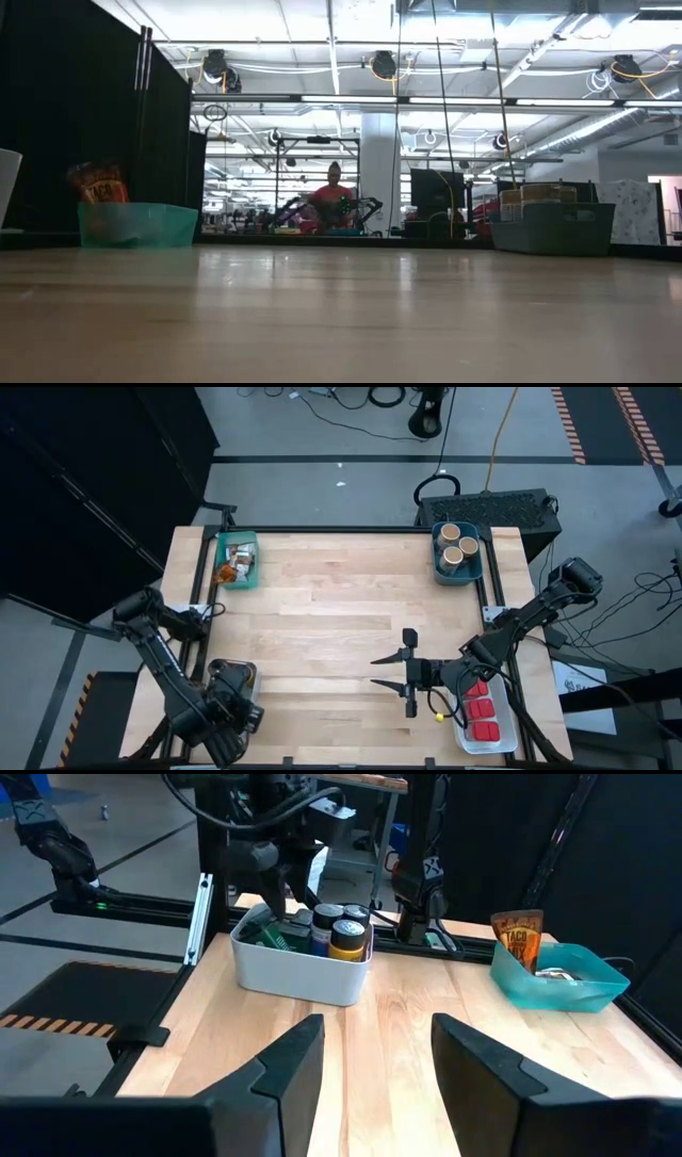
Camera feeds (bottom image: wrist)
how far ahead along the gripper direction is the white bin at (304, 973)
0.339 m.

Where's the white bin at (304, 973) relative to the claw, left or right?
Left.

